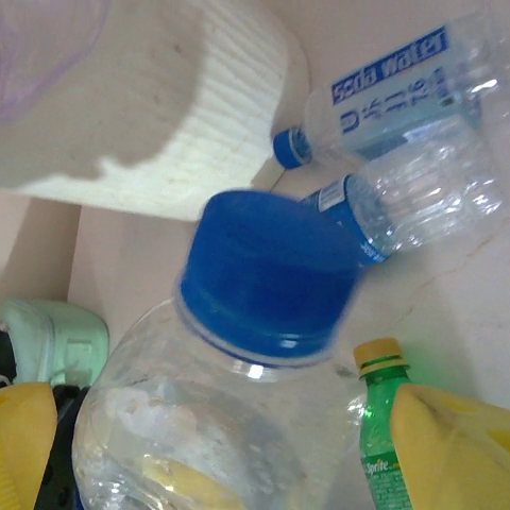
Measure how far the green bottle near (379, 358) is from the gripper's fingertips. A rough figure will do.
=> Something like 8 inches.
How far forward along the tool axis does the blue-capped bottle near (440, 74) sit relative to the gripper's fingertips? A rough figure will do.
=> 7 inches or so.
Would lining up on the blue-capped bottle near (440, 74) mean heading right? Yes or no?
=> Yes.
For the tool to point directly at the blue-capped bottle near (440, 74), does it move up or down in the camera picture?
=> I'd say up.
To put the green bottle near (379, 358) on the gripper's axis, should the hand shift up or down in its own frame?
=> Move the gripper down.
